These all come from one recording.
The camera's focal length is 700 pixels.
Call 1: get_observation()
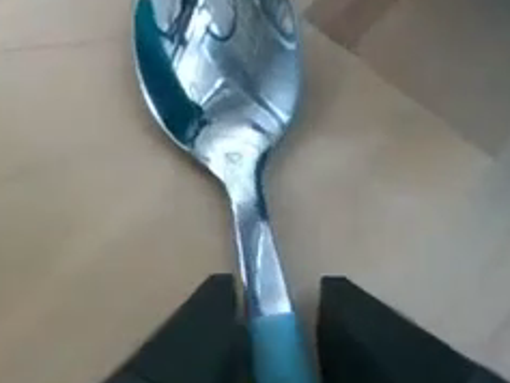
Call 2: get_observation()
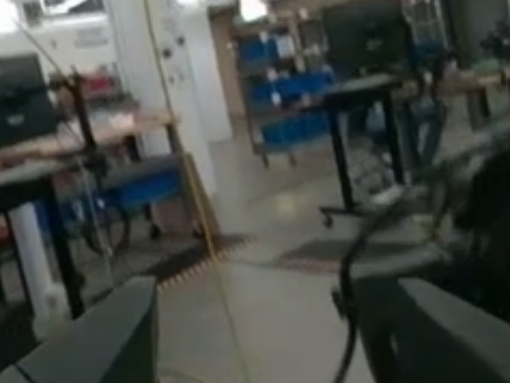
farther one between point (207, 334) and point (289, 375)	point (207, 334)
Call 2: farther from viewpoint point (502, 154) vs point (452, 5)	point (452, 5)
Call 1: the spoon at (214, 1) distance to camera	100 millimetres
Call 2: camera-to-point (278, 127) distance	6064 millimetres
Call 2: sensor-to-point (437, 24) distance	5639 millimetres
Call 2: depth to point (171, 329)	3583 millimetres
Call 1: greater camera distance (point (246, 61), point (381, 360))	point (246, 61)
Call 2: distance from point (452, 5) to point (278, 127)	1717 millimetres
